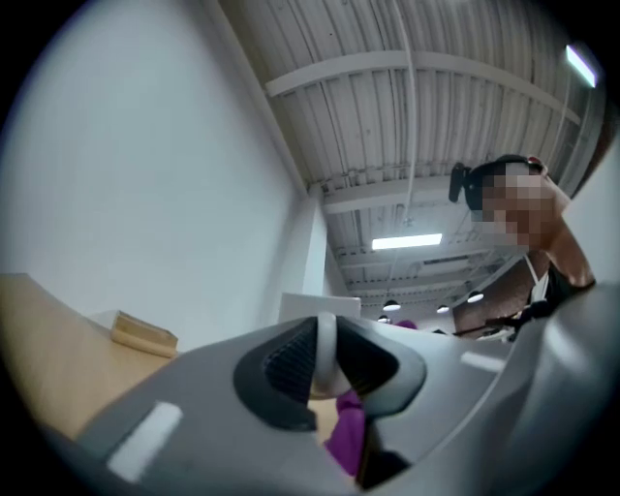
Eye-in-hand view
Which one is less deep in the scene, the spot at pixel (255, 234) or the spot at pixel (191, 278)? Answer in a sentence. The nearer one is the spot at pixel (191, 278).
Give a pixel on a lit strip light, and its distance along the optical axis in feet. (408, 240), 6.6 feet
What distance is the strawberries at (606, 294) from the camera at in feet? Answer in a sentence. I can't find the strawberries in this picture.
